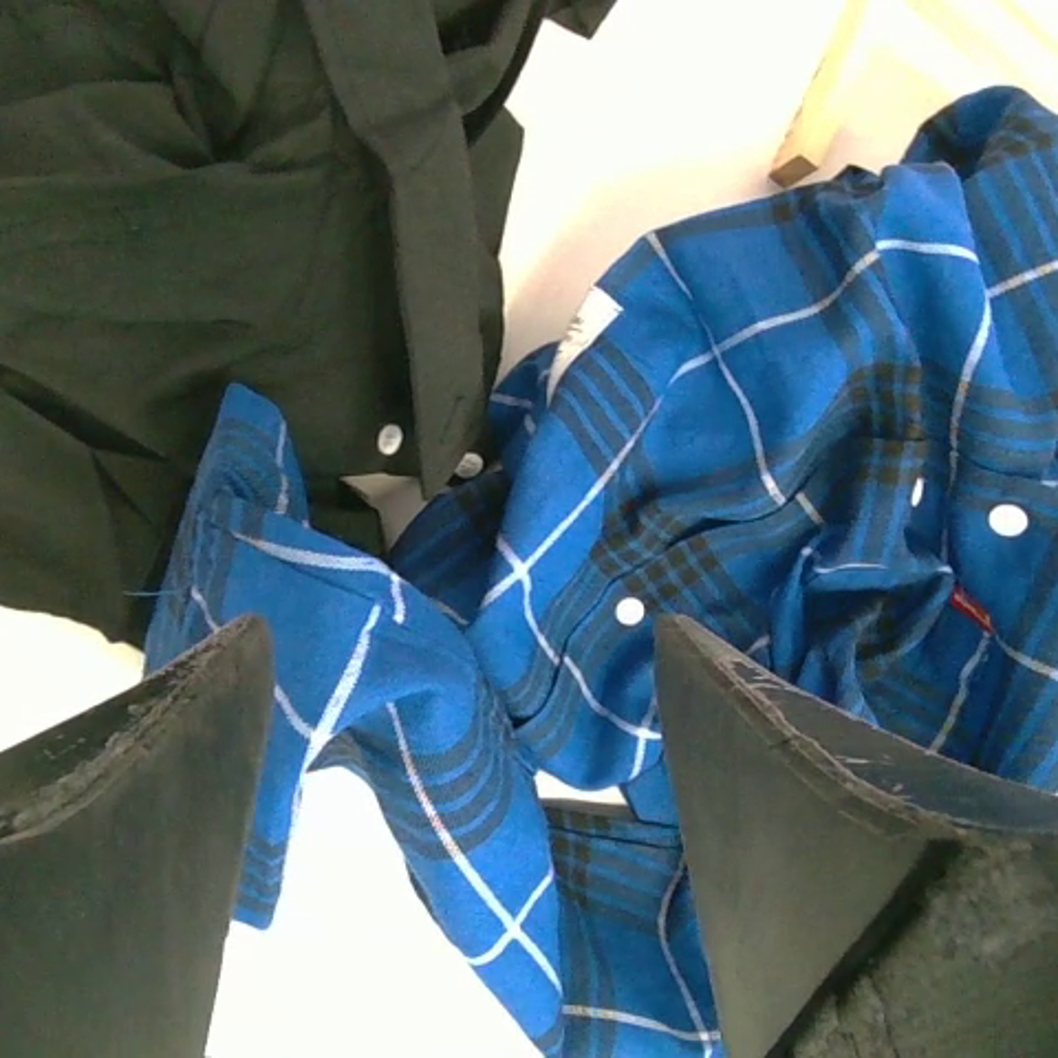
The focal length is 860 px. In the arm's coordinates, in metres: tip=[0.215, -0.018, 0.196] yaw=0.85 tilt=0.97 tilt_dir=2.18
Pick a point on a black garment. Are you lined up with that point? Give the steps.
Black garment: at (146, 203)
Where the gripper would land if it went straight down: (385, 620)
Gap right in the image ~ -0.055 m
Gap up in the image ~ 0.110 m
Image right, in the arm's axes = (cos(yaw), sin(yaw)) = (cos(0.85), sin(0.85)) = (0.660, 0.751)
Image up, in the arm's axes = (-sin(yaw), cos(yaw)) = (-0.751, 0.660)
Move = gap right * image right + gap up * image up = -0.055 * (0.660, 0.751) + 0.110 * (-0.751, 0.660) = (-0.119, 0.031) m
Goal = tip + move = (0.215, -0.018) + (-0.119, 0.031) = (0.096, 0.013) m
Length of the move = sqrt((-0.119)**2 + 0.031**2) = 0.123 m
Lined up (within 0.02 m)? 0.123 >= 0.02, so no
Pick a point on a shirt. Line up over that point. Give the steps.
Shirt: at (816, 430)
Where the gripper would land if it went straight down: (385, 620)
Gap right in the image ~ 0.171 m
Gap up in the image ~ 0.061 m
Image right, in the arm's axes = (cos(yaw), sin(yaw)) = (cos(0.85), sin(0.85)) = (0.660, 0.751)
Image up, in the arm's axes = (-sin(yaw), cos(yaw)) = (-0.751, 0.660)
Move = gap right * image right + gap up * image up = 0.171 * (0.660, 0.751) + 0.061 * (-0.751, 0.660) = (0.067, 0.169) m
Goal = tip + move = (0.215, -0.018) + (0.067, 0.169) = (0.282, 0.151) m
Length of the move = sqrt(0.067**2 + 0.169**2) = 0.182 m
Lined up already (within 0.02 m)? 0.182 >= 0.02, so no
